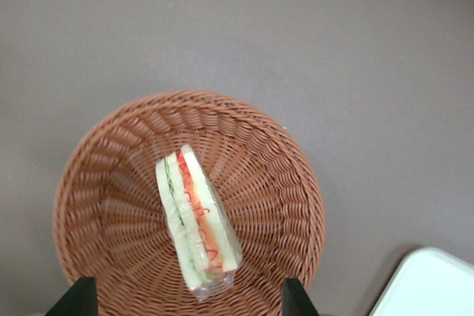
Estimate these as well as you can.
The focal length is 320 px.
What sign is the tray at (433, 309)'s horizontal offset from centre if rightward counts as positive, positive or negative?
Answer: Positive
If you ran np.flipud on the photo, which side would the basket at (100, 194) appear on, left or right?
Answer: Left
